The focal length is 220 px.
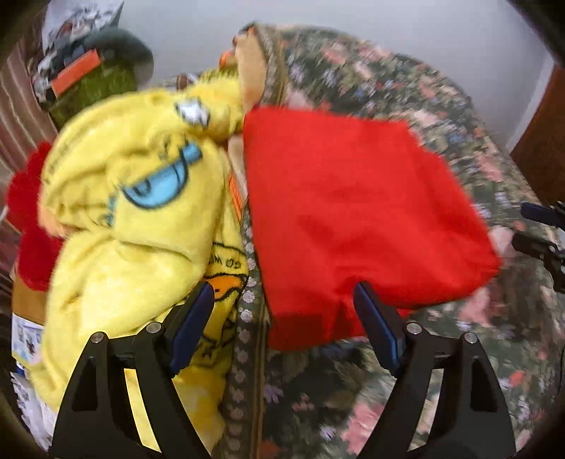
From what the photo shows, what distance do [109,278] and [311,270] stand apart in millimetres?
157

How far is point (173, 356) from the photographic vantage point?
62 millimetres

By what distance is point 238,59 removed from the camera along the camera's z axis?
0.248 meters

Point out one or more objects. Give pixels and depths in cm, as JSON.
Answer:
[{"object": "red garment", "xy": [353, 219], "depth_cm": 16.6}, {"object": "yellow fleece blanket", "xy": [134, 212], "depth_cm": 13.1}]

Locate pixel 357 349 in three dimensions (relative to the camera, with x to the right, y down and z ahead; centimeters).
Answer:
(6.6, 10.9, 16.3)

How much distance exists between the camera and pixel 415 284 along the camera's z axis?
146 millimetres

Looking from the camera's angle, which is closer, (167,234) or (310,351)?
(167,234)

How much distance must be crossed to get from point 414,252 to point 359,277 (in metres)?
0.054

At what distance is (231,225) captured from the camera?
0.203 metres

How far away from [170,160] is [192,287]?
98mm

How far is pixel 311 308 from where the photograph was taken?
14.3 cm

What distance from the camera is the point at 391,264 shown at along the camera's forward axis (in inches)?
5.99

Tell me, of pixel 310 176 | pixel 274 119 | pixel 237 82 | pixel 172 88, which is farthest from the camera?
pixel 172 88

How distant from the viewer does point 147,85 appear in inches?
37.65

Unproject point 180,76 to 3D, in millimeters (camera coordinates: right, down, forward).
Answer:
(-327, -484, 510)

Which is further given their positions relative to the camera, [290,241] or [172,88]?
[172,88]

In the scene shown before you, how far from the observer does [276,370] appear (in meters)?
0.157

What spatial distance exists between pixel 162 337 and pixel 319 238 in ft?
0.404
